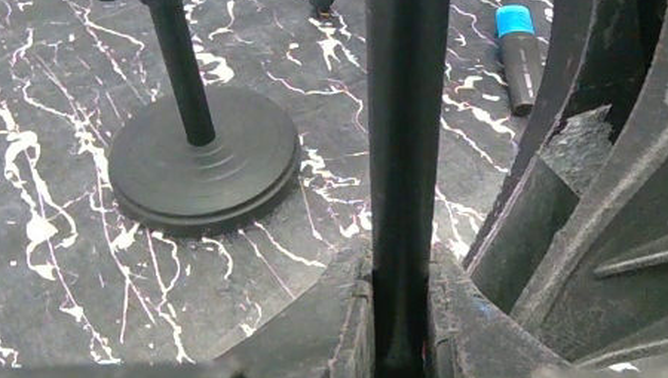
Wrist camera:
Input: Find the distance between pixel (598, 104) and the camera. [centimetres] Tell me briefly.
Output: Pixel (598, 104) sits about 16.7 cm away.
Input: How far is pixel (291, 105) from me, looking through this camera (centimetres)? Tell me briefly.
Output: Approximately 43.3 cm.
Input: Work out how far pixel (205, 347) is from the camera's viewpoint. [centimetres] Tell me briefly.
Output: 32.2 cm from the camera.
